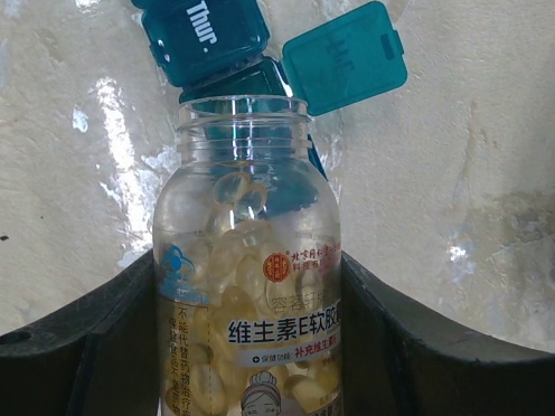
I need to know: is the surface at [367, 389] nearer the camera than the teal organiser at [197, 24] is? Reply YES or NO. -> YES
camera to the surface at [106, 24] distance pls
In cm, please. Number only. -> 16.8
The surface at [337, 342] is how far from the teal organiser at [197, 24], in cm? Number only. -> 11.3
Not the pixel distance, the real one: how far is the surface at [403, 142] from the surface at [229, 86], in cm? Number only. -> 8.1
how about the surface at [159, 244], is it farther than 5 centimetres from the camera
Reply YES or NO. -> YES
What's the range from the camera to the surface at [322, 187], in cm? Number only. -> 11.5
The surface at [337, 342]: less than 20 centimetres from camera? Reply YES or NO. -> YES
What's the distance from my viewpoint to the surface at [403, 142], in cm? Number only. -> 19.3
